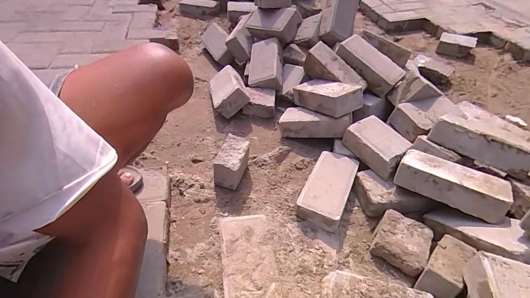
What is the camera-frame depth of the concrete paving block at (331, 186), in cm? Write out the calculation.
Opposite edges: (339, 154), (314, 224)
Physical span across the line of sight ≈ 19.5 cm
Span in the image = √((339 − 314)² + (224 − 154)²) = 74 px
Focal length ≈ 270 px
Distance from the camera = focal length × physical span / span in the image = 270 × 19.5 / 74 = 71.1 cm
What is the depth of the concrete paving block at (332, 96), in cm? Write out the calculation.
Opposite edges: (293, 93), (363, 102)
Physical span across the line of sight ≈ 21.8 cm
Span in the image = √((363 − 293)² + (102 − 93)²) = 71 px
Distance from the camera = focal length × physical span / span in the image = 270 × 21.8 / 71 = 82.9 cm
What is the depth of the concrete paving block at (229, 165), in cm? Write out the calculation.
Opposite edges: (242, 137), (220, 186)
Physical span across the line of sight ≈ 14.3 cm
Span in the image = √((242 − 220)² + (186 − 137)²) = 54 px
Distance from the camera = focal length × physical span / span in the image = 270 × 14.3 / 54 = 71.5 cm
